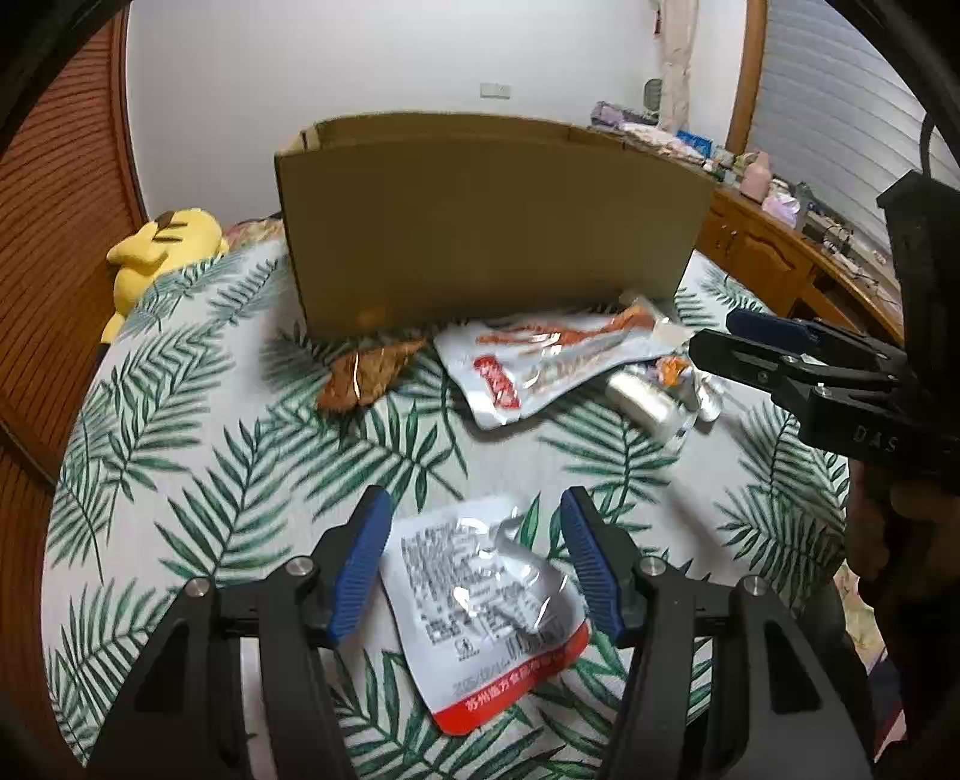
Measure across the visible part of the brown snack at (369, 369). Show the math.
True size ≈ 2.5 cm
Endpoints: (364, 351), (378, 398)
Apparent size = √((378 - 364)² + (398 - 351)²) = 49 px
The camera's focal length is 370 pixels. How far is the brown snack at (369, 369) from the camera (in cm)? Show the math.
Distance = focal length × true size / apparent size = 370 × 2.5 / 49 = 18.9 cm
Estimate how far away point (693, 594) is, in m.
0.060
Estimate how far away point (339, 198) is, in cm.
15.5
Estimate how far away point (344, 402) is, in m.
0.170
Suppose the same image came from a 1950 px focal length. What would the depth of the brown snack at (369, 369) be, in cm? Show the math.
Distance = focal length × true size / apparent size = 1950 × 2.5 / 49 = 99.5 cm
